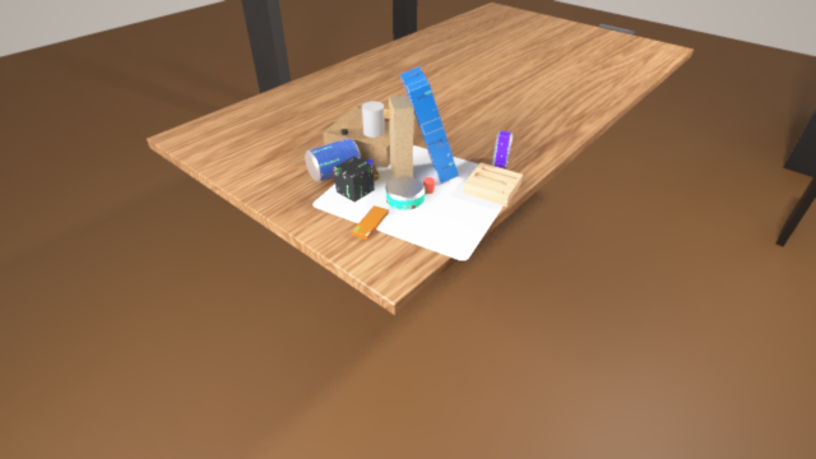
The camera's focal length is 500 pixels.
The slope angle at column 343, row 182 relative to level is 90°.
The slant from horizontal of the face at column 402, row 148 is 90°.
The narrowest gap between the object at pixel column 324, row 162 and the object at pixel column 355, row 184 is 0.017m.
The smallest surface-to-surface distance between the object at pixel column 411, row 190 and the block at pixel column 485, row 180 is 0.088m.
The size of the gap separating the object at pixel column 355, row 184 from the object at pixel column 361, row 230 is 0.045m.
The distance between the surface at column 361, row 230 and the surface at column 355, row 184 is 0.115m.
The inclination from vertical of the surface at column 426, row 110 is 0°.
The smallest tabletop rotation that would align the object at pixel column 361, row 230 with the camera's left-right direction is 65°.
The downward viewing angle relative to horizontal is 40°.
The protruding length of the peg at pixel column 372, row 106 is 0.068m.
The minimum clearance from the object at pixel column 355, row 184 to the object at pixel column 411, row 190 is 0.034m.
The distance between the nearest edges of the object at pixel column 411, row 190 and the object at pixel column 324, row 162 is 0.102m.
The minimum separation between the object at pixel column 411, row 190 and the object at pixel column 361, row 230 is 0.016m.
